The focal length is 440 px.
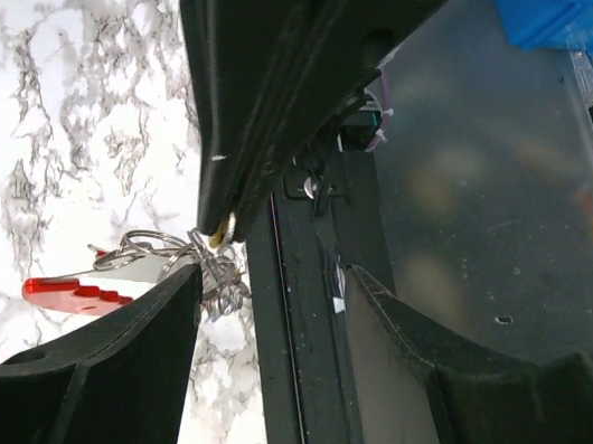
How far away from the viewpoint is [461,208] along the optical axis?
0.541 m

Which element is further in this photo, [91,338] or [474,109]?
[474,109]

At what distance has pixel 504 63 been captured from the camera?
636mm

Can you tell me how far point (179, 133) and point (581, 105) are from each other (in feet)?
1.953

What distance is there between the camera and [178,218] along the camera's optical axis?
0.435 metres

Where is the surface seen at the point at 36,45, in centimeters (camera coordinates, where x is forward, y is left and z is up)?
(43.9, 26.6, 18.1)

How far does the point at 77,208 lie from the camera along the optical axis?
1.340 ft

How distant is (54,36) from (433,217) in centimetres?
46.3

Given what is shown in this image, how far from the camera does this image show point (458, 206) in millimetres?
541

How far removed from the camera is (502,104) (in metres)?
0.612

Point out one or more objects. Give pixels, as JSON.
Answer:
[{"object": "rings", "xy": [209, 271]}, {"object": "red tag", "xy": [73, 292]}]

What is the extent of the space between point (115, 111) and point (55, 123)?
0.058m

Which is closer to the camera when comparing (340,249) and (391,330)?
(391,330)

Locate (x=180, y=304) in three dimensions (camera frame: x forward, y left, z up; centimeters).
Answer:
(11.9, 3.2, -2.3)

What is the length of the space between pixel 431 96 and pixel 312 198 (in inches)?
9.14

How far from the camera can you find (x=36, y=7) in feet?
1.475

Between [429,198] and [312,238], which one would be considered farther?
[429,198]

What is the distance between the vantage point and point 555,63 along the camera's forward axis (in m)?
0.669
